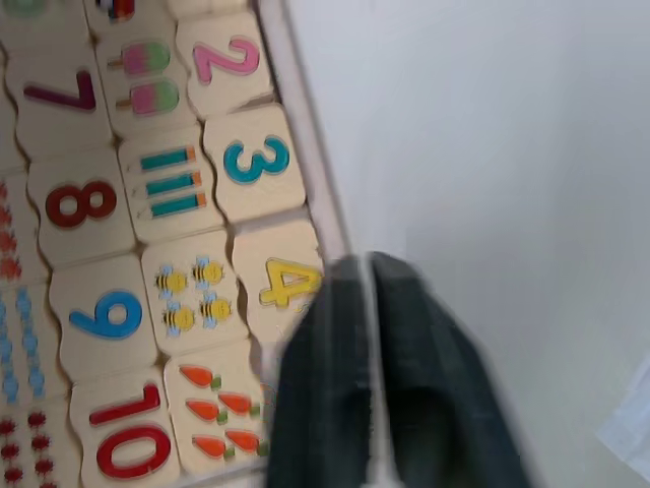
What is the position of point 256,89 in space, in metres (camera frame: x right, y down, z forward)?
(-0.023, -0.052, 0.132)

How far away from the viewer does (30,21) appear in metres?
0.13

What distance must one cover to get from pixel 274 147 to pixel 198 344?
6.7 cm

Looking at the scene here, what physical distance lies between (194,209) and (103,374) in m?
0.06

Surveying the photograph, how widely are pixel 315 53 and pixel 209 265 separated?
3.23 inches

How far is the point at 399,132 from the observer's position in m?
0.14

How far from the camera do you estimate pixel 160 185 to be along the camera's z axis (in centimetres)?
12.7

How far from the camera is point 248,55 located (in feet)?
0.44

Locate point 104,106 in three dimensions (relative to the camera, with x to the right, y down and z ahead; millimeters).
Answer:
(-72, -45, 128)

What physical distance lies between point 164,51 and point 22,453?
0.13m

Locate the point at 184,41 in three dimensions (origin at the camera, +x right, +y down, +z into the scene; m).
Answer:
(-0.047, -0.068, 0.132)

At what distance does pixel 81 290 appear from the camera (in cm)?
12.2

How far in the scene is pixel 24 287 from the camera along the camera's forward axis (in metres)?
0.12

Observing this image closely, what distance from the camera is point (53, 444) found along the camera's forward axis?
0.12 metres

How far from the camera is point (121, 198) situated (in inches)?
4.93

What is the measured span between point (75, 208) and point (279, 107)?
0.07 metres

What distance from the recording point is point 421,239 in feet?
0.44

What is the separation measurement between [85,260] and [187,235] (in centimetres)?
3.2
